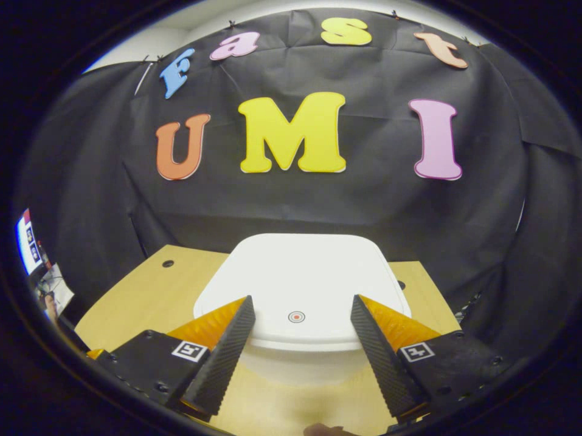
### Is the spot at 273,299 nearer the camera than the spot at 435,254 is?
Yes

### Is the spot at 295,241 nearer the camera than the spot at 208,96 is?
Yes

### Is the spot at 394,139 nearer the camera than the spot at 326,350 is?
No

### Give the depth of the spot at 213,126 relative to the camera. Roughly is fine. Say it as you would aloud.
Twenty-four inches

